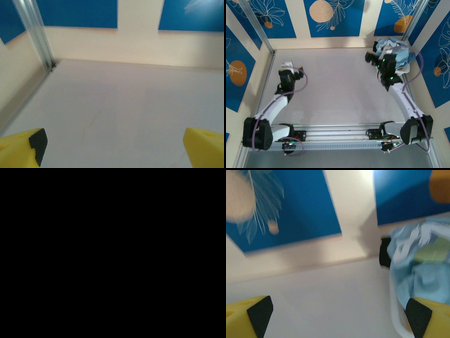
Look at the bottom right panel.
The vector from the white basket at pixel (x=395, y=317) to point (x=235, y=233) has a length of 57.3 cm.
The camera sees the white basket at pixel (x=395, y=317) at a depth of 26.8 cm.
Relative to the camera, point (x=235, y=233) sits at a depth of 49.9 cm.
